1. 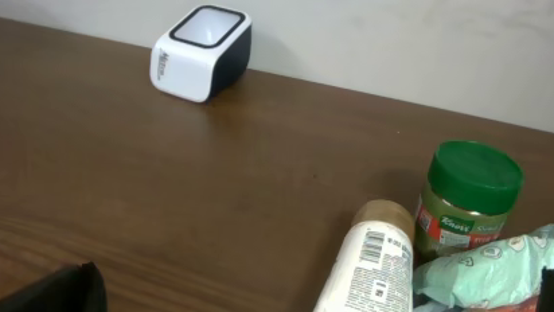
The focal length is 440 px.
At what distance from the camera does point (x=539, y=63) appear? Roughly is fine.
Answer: 52cm
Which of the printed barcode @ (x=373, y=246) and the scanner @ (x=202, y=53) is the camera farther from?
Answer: The scanner
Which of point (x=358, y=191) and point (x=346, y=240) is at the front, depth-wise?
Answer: Point (x=346, y=240)
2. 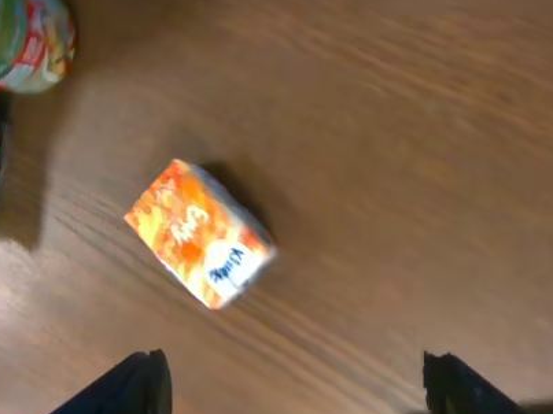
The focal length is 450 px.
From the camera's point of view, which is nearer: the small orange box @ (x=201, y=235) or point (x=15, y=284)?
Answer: The small orange box @ (x=201, y=235)
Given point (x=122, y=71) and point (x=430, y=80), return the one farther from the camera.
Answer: Point (x=122, y=71)
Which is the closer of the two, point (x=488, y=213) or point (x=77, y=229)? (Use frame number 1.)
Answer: Point (x=488, y=213)
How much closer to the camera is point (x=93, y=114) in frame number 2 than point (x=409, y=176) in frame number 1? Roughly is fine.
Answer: 15cm
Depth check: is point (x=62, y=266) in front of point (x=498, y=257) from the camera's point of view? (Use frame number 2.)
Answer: No
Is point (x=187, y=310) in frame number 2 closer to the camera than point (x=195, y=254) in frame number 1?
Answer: Yes
